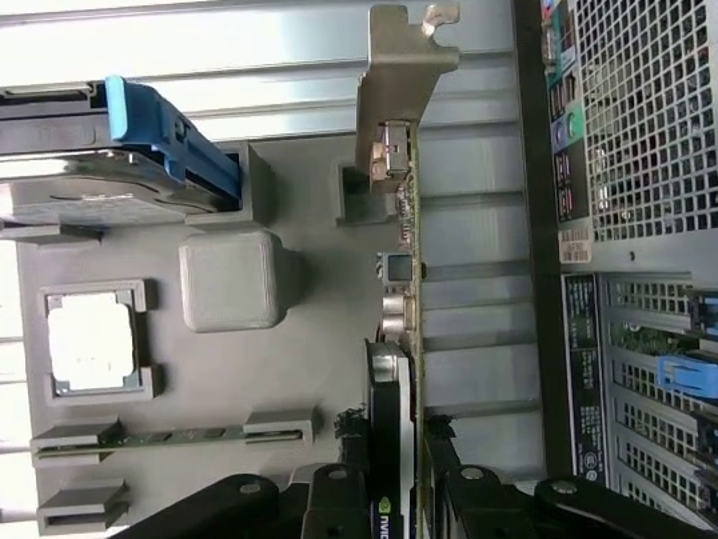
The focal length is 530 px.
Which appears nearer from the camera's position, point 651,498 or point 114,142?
point 114,142

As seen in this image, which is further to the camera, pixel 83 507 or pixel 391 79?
pixel 83 507

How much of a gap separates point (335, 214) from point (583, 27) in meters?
0.140

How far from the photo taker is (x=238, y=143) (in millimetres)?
253

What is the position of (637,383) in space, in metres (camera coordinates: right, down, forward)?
(0.134, 0.055, 0.249)

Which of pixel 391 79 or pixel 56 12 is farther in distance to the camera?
pixel 56 12

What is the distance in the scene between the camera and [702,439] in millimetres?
168

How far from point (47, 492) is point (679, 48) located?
0.365 meters

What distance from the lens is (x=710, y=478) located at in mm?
164

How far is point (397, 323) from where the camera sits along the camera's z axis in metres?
0.159

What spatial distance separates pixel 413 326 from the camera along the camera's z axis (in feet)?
0.502

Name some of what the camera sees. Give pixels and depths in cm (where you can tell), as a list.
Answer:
- gpu (403, 219)
- blue clip (160, 139): 14.7 cm

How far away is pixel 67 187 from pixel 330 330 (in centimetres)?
16.0

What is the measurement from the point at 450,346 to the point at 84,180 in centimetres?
20.6

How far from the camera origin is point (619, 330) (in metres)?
0.261

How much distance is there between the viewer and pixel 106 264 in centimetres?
29.1

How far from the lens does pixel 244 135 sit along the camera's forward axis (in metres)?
0.298

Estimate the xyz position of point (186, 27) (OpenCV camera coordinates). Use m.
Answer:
(-0.097, -0.137, 0.298)
